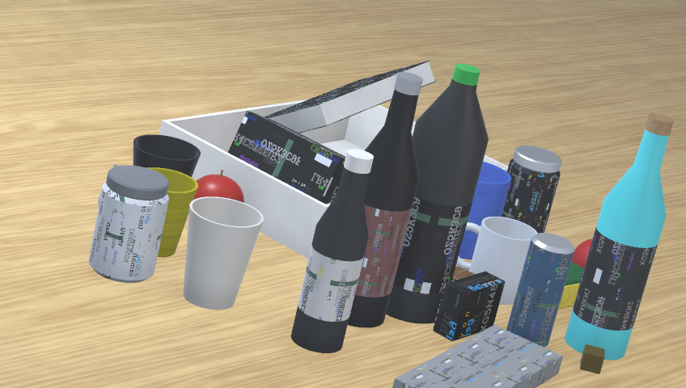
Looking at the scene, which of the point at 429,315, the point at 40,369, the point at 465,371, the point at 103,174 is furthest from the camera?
the point at 103,174

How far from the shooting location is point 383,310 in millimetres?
2214

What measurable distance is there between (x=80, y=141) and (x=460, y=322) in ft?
2.149

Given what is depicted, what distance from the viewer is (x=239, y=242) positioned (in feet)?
6.977

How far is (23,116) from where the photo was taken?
2.621 metres

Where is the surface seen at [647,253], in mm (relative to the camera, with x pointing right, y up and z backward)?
(361, -71, -2230)

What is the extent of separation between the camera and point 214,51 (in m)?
3.108

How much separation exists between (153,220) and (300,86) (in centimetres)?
90.8

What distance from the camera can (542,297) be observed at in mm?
2224

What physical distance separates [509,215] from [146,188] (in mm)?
600

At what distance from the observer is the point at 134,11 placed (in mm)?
3222

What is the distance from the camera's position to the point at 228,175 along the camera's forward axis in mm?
2437

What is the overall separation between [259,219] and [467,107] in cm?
27.4

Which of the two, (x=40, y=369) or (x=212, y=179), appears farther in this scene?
(x=212, y=179)

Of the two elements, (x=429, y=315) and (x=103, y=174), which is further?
(x=103, y=174)

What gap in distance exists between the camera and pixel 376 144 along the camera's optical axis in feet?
7.057

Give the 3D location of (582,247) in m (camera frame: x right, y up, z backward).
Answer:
(0.313, -0.070, -2.456)
